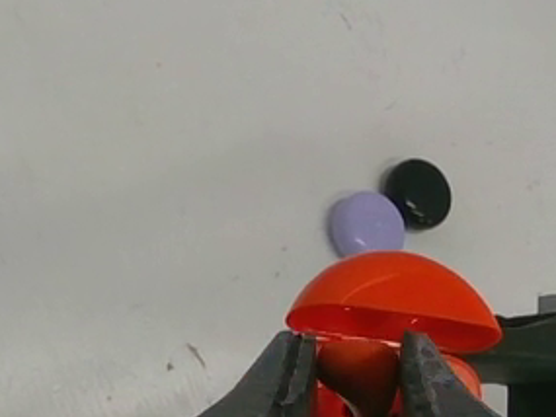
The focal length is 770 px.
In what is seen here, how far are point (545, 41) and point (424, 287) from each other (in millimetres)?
548

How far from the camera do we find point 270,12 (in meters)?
0.516

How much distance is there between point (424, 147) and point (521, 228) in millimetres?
99

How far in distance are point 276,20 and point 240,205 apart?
0.449 ft

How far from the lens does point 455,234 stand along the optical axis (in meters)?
0.525

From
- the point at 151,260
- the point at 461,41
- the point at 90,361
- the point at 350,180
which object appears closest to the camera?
the point at 90,361

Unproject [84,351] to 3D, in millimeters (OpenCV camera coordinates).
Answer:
(-96, 72, 391)

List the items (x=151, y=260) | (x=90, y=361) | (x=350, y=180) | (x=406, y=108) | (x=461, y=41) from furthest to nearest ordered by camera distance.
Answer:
(x=461, y=41) → (x=406, y=108) → (x=350, y=180) → (x=151, y=260) → (x=90, y=361)

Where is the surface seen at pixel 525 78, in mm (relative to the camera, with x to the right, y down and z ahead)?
(202, -106, 612)

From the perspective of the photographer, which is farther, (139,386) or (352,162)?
(352,162)

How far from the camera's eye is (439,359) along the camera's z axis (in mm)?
123

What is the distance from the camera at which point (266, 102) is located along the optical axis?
0.491m

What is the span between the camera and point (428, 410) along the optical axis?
99mm

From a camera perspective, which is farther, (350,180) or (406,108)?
(406,108)

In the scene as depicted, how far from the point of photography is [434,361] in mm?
121

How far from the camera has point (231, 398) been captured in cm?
10.7

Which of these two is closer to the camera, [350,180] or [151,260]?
[151,260]

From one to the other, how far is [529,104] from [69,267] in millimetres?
386

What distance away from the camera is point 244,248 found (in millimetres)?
449

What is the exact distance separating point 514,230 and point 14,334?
349mm

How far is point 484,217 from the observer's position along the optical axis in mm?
543

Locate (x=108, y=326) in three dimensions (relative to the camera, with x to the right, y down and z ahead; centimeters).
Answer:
(-8.6, 6.1, 40.1)

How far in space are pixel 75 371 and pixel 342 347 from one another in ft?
0.897
